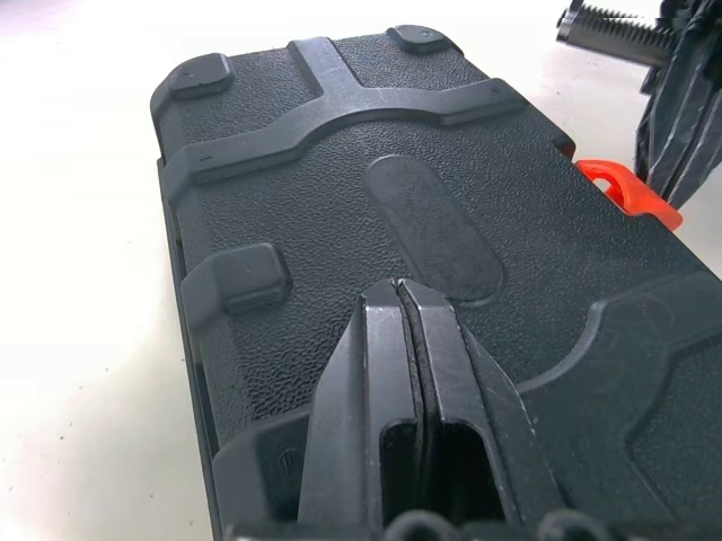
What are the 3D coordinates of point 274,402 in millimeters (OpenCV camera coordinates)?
(-18, 29, 96)

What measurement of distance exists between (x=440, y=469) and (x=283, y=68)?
15.5cm

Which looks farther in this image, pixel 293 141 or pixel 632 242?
pixel 293 141

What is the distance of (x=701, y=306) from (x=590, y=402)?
4.1cm

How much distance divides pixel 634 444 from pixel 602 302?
0.109 feet

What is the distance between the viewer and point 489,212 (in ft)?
0.41

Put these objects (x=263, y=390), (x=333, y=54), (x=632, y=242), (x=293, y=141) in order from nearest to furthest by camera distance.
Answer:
(x=263, y=390), (x=632, y=242), (x=293, y=141), (x=333, y=54)

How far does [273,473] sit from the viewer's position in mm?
84

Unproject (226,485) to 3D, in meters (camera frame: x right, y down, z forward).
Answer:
(-0.026, 0.042, 0.087)

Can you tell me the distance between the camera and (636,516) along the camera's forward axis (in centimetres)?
8.3

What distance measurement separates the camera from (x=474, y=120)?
15.0 cm

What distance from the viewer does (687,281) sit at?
0.11 m

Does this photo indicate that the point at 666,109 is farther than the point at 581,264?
Yes

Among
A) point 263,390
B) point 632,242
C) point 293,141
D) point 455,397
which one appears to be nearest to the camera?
point 455,397

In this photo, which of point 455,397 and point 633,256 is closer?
point 455,397

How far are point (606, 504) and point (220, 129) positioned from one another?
0.15 metres

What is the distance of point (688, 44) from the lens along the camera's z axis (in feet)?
0.53

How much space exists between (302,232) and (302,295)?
0.02 m

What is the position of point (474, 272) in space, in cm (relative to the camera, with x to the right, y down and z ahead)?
(3.0, 0.0, 11.6)

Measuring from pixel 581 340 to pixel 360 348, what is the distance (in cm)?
6.1

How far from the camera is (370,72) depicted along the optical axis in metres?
0.16

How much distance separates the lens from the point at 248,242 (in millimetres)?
121

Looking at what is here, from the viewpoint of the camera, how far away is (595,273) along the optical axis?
0.11 meters
